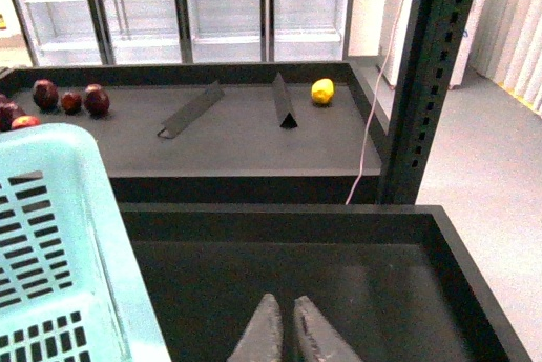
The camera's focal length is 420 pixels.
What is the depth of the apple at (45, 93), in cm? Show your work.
True size ≈ 9.2 cm
Edge pixels: (45, 79), (45, 109)
Apparent size = 109 - 79 = 30 px
Distance from the camera = focal length * true size / apparent size = 420 * 9.2 / 30 = 128.8 cm
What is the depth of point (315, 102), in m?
1.262
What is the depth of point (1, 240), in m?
0.355
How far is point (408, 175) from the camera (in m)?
0.717
